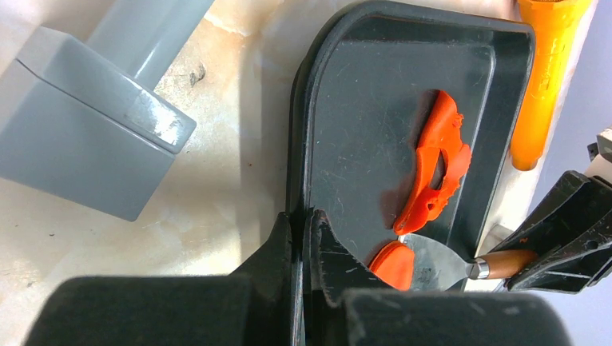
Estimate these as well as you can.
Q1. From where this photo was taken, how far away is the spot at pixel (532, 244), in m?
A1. 0.357 m

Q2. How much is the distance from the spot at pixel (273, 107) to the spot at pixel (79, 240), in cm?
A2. 8.1 cm

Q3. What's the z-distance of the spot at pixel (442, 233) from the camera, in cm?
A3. 31.6 cm

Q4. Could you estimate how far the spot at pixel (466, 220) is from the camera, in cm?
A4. 32.1 cm

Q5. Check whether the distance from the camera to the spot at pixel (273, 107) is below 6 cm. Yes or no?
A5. No

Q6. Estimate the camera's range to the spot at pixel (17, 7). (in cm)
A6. 7.7 cm

